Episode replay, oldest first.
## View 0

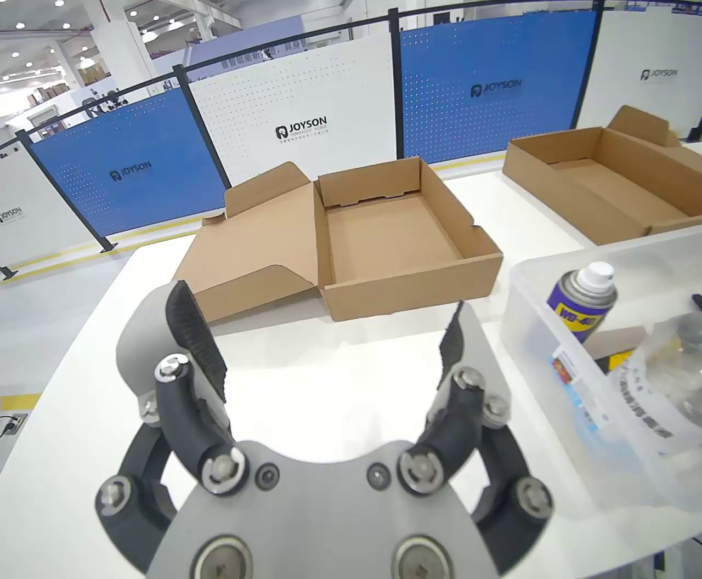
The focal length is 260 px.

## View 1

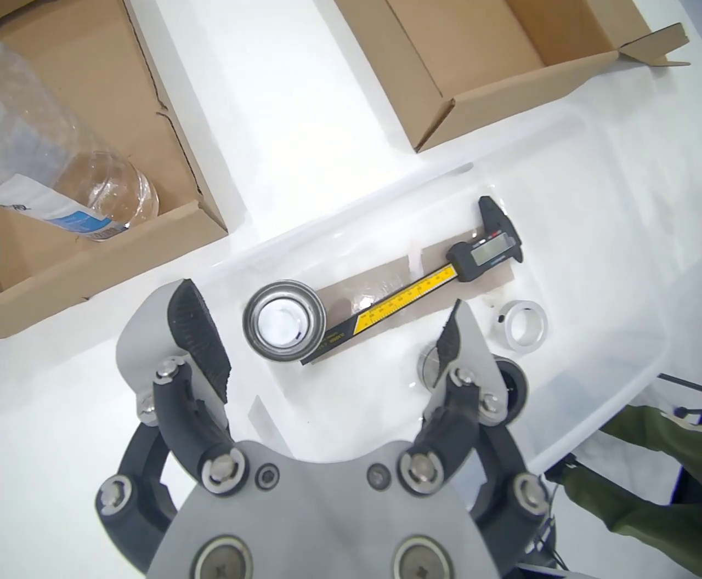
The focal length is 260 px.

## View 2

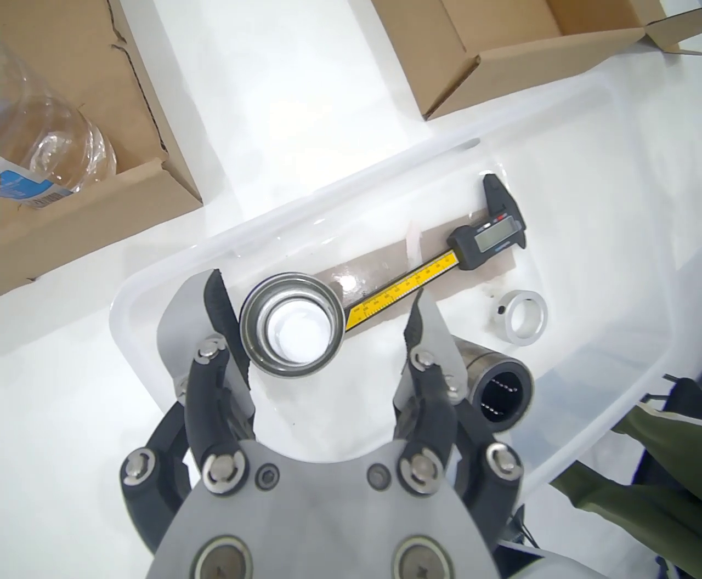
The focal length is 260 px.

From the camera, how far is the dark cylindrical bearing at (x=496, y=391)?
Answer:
0.18 metres.
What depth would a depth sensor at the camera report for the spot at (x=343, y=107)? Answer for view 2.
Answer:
0.20 metres.
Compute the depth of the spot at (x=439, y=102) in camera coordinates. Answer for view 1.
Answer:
0.19 metres.
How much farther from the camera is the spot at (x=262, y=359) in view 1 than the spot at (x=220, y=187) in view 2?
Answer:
0.04 metres.
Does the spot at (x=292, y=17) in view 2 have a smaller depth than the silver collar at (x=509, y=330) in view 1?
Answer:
Yes.
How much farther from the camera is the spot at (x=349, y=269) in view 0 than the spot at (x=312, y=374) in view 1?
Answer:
0.19 metres.
